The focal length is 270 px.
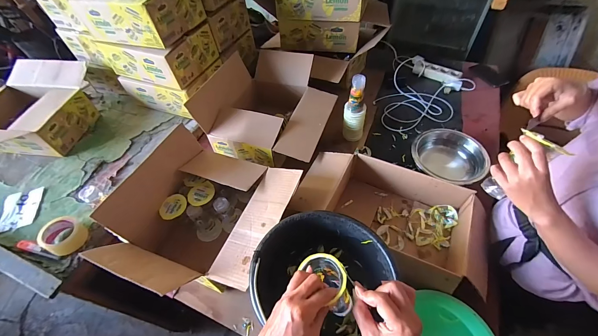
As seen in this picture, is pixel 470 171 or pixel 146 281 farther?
pixel 470 171

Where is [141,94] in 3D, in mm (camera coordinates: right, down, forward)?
(-623, -290, 1061)

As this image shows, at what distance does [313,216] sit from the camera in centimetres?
58.0

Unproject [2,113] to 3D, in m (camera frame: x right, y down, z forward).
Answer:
(-1.121, -0.206, 1.012)

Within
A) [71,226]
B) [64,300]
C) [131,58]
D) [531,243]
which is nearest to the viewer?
[531,243]

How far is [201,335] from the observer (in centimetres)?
121.9

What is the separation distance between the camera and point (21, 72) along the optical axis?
1.037 metres

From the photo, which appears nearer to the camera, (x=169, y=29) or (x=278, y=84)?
(x=169, y=29)

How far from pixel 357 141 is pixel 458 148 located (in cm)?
33.3

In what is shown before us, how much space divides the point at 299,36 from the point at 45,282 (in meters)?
1.115

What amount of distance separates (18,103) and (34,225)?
577mm

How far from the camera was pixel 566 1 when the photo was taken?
130.8cm

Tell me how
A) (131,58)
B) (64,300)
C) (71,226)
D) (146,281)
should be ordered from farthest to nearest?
(64,300)
(131,58)
(71,226)
(146,281)

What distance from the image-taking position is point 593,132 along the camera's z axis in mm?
519

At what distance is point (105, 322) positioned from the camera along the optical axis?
129.4cm

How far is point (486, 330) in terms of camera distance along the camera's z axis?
559 millimetres

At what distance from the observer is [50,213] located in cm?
83.5

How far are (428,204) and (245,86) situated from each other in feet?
2.519

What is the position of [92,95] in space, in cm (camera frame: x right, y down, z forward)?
(-92.0, -32.1, 119.2)

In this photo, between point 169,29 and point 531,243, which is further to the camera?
point 169,29

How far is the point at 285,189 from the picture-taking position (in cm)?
69.7

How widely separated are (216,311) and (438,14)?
166.5cm

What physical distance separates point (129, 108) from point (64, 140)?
257 millimetres
